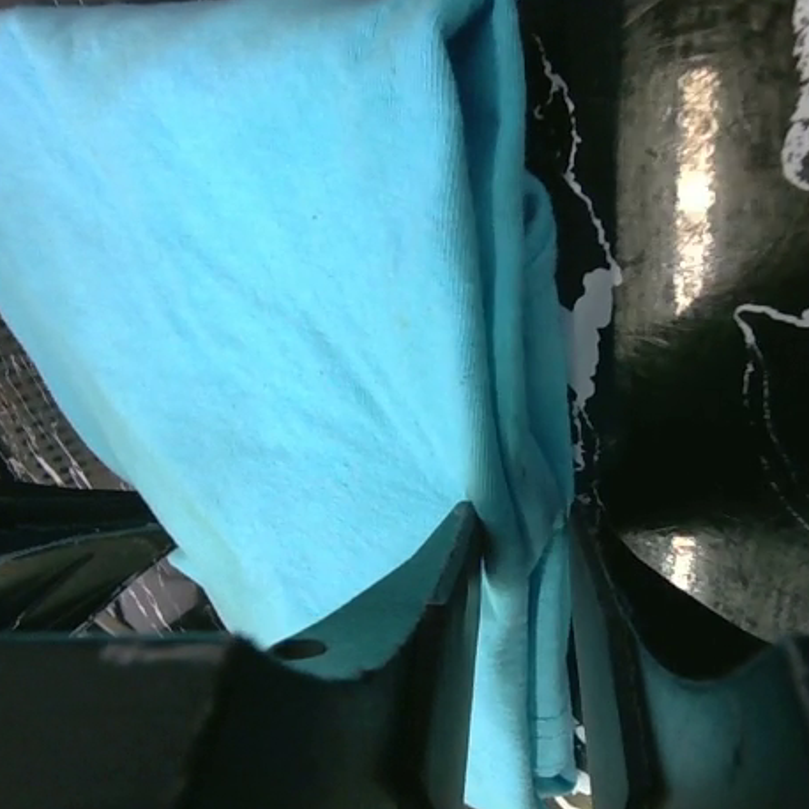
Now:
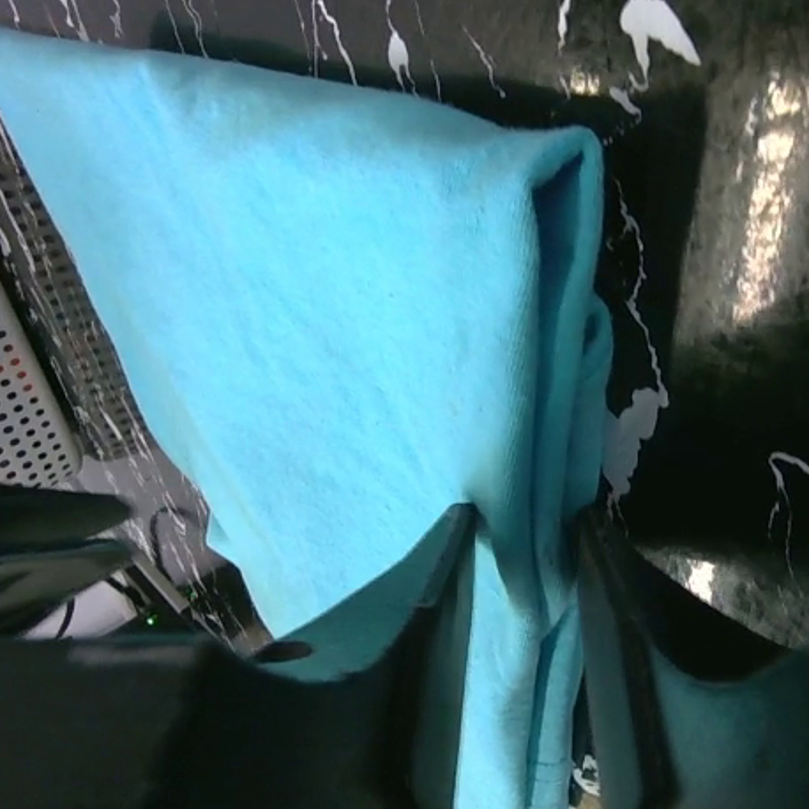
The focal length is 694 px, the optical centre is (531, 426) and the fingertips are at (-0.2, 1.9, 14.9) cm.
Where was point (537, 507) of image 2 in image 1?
[501, 413]
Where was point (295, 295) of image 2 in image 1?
[215, 247]
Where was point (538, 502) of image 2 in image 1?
[501, 407]
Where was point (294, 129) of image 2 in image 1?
[183, 44]
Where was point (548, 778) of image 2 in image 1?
[550, 733]
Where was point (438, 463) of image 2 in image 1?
[399, 393]
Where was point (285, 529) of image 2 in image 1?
[237, 517]
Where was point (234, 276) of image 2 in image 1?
[146, 243]
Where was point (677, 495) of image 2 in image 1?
[644, 384]
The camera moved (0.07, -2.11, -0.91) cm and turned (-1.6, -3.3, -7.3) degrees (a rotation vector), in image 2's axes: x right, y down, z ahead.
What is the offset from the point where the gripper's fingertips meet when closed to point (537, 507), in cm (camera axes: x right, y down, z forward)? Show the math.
Same point in image 1: (501, 413)
Lens distortion: small
Without the rotation = (501, 413) rotated by (1.6, 3.3, 7.3) degrees = (544, 392)
Shift in y = 392 - 507 = -115 px
Pixels from centre = 392 - 426 = -34 px
Depth = (focal length · move down - pixels from centre · move ahead) / shift = (694 · (-2.11) - (-34) · (-0.91)) / (-115) = (-1464.34 - 30.94) / (-115) = -1495.28 / (-115) = 13.0 cm
Right of the camera = (x - centre x) · depth / focal length = (537 - 531) · 13.0 / 694 = 0.1 cm
Down from the camera = (y - centre y) · depth / focal length = (507 - 426) · 13.0 / 694 = 1.5 cm
Offset = (right, down, depth) - fingertips = (0.1, 1.5, 13.0) - (-0.2, 1.9, 14.9) = (0.3, -0.4, -1.9) cm
Between the fingers? maybe
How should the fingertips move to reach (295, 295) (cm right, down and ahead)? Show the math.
Same point in image 1: (215, 247)
Lens distortion: small
Without the rotation = (215, 247) rotated by (1.6, 3.3, 7.3) degrees = (285, 195)
Shift in y = 195 - 295 = -100 px
Pixels from centre = 195 - 426 = -231 px
Depth = (focal length · move down - pixels from centre · move ahead) / shift = (694 · (-2.11) - (-231) · (-0.91)) / (-100) = (-1464.34 - 210.21) / (-100) = -1674.55 / (-100) = 16.7 cm
Right of the camera = (x - centre x) · depth / focal length = (295 - 531) · 16.7 / 694 = -5.7 cm
Down from the camera = (y - centre y) · depth / focal length = (295 - 426) · 16.7 / 694 = -3.2 cm
Offset = (right, down, depth) - fingertips = (-5.7, -3.2, 16.7) - (-0.2, 1.9, 14.9) = (-5.5, -5.1, 1.8) cm
Between the fingers? no
